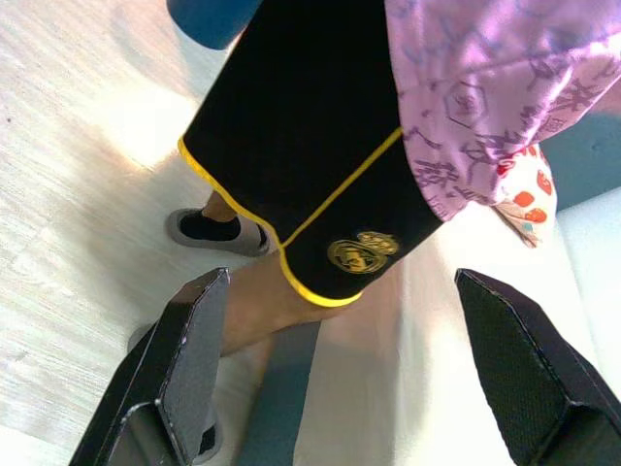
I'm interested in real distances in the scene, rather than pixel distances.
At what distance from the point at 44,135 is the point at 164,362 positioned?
87.3cm

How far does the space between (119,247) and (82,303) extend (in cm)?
12.5

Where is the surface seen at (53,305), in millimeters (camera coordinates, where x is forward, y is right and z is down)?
(645, -432, 131)

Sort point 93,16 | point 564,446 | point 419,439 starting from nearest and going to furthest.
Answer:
1. point 564,446
2. point 419,439
3. point 93,16

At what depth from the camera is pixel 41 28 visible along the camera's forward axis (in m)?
0.856

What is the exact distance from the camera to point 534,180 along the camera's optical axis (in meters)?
1.052

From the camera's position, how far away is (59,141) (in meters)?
0.772

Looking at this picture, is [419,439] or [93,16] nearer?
[419,439]

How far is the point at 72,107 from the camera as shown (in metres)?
0.823

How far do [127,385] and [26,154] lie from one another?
0.838 m

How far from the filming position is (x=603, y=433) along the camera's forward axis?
67mm

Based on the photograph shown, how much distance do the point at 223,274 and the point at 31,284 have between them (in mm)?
694

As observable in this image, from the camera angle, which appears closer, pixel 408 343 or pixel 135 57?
pixel 408 343

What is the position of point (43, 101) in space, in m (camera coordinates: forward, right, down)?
(0.788, -0.549, -0.255)

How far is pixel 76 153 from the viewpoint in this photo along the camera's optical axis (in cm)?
78.1

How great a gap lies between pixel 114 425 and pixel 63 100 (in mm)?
950

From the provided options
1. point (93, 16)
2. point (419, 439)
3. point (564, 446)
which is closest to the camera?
point (564, 446)

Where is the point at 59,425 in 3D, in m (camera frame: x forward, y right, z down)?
(0.585, -0.383, 0.301)

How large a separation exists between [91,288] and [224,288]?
2.294 ft

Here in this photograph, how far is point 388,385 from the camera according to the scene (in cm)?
57.6

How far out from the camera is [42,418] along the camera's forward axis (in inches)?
22.65

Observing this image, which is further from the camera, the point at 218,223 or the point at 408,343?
the point at 218,223

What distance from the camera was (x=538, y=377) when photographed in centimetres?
7.4
